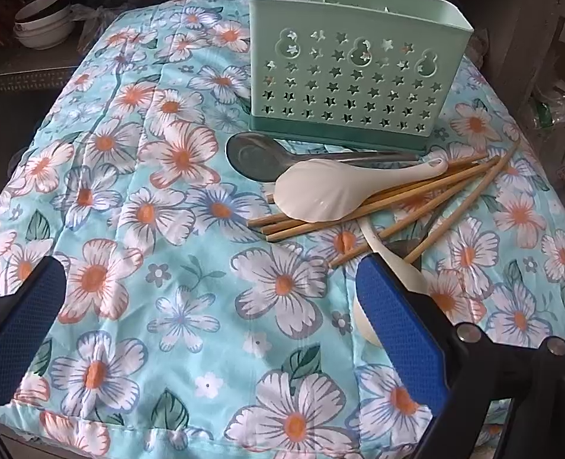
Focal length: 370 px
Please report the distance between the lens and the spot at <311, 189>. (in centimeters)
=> around 29.4 centimeters
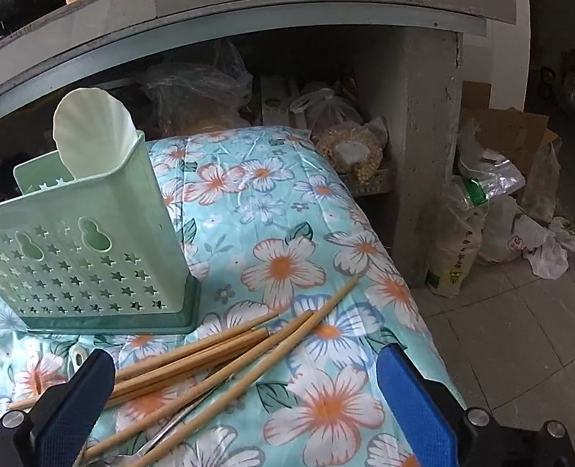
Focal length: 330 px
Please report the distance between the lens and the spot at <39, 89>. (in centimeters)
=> around 37.6 centimeters
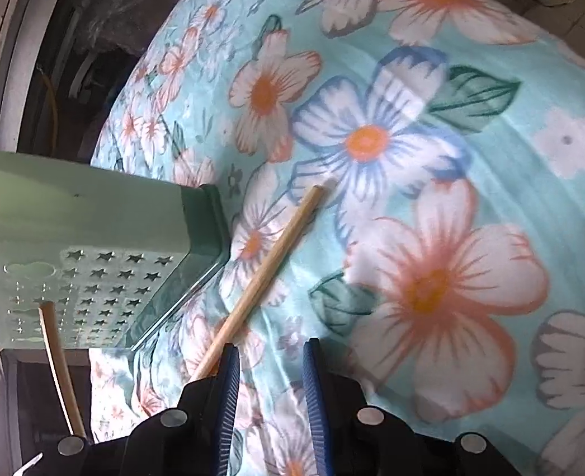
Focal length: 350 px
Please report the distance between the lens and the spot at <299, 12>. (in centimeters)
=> around 15.3 centimeters
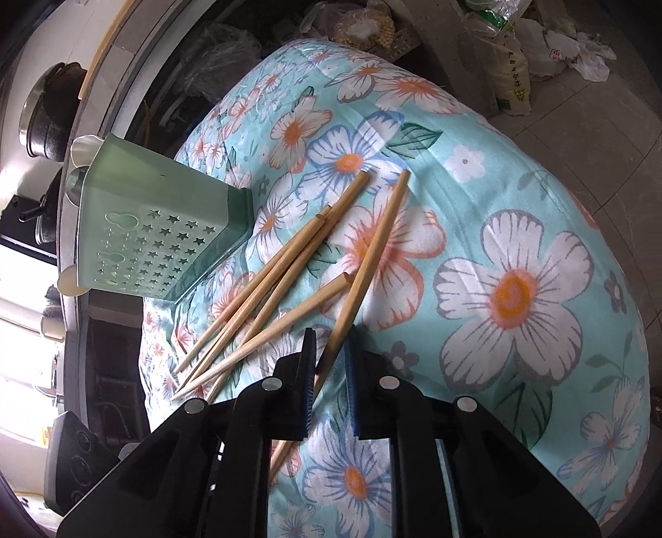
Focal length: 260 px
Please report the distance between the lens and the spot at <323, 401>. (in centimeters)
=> around 11.7 centimeters
